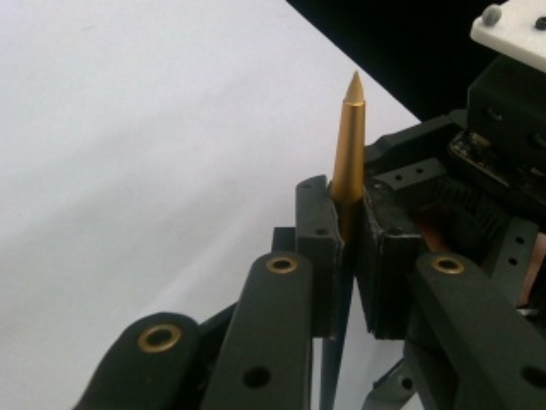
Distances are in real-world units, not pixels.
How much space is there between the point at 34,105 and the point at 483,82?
0.23 meters

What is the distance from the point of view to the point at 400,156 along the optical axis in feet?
0.55

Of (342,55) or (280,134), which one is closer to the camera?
(280,134)

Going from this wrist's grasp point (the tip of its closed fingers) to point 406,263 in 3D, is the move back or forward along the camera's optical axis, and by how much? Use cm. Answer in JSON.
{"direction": "back", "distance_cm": 3.3}

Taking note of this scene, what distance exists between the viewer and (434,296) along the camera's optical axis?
0.06m

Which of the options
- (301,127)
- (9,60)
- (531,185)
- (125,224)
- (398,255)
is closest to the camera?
(398,255)

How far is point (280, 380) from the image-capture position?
0.163 feet

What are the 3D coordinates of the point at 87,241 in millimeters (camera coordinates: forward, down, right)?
(193, 18, -92)

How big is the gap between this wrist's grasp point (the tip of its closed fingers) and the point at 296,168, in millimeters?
198

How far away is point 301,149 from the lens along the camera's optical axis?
323mm

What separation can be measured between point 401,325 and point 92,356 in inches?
5.59

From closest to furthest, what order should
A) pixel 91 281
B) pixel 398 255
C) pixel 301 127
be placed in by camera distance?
pixel 398 255 → pixel 91 281 → pixel 301 127

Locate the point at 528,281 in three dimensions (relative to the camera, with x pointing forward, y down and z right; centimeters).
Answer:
(13.3, 2.9, 9.7)

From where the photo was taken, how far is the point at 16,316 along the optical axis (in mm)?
162

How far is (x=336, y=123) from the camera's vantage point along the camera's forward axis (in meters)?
0.38

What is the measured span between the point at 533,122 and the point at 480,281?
92 millimetres

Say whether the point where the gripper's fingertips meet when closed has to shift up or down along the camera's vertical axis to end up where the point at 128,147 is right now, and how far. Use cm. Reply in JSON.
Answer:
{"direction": "up", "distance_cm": 3.8}

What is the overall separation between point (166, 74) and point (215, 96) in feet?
0.13

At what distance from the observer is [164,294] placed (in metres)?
0.20

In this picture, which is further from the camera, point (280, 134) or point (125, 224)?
point (280, 134)

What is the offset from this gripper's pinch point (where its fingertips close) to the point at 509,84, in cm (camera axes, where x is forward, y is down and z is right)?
(2.1, -4.7, 6.9)

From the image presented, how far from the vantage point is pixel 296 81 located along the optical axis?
0.38 m

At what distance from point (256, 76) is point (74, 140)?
185 mm

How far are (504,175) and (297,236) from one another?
4.25 inches

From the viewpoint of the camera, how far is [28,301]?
6.58 inches

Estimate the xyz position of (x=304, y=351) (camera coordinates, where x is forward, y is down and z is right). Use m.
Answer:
(0.054, 0.021, 0.005)

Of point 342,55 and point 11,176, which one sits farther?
point 342,55
